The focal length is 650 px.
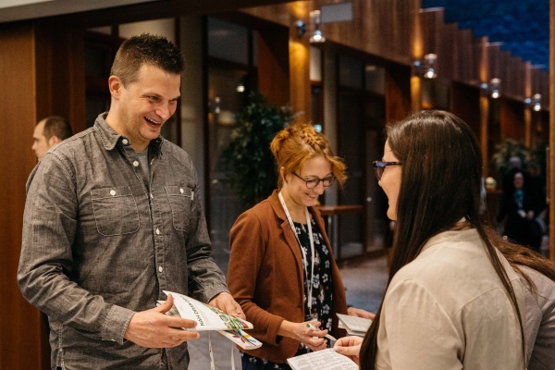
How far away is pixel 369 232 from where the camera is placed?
12.0 m

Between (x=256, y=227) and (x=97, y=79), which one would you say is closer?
(x=256, y=227)

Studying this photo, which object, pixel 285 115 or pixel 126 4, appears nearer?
pixel 126 4

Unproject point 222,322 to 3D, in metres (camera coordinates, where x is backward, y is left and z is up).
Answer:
(-1.80, 0.15, -0.38)

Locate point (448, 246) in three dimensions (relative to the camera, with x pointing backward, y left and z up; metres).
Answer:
(-1.28, -0.33, -0.12)

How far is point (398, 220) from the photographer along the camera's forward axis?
53.7 inches

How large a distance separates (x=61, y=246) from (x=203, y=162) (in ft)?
23.1

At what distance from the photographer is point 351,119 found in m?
11.7

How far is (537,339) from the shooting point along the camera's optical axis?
1.77 metres

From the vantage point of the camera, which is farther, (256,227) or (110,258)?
(256,227)

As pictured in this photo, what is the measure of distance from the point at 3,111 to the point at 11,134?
0.57 ft

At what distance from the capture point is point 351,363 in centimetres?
190

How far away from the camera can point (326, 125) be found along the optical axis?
11023 mm

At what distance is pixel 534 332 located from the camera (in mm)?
1729

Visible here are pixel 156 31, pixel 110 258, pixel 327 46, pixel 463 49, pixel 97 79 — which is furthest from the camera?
pixel 463 49

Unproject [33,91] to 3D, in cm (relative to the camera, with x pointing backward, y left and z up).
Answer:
(-437, 163, 63)

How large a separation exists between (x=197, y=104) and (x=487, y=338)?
7.87 metres

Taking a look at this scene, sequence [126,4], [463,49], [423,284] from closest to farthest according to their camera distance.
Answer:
[423,284] < [126,4] < [463,49]

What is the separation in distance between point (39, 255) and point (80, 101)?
305 cm

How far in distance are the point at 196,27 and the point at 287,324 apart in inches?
278

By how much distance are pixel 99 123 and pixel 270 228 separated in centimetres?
77

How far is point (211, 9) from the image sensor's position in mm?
3996

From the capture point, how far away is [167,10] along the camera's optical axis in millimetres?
3898
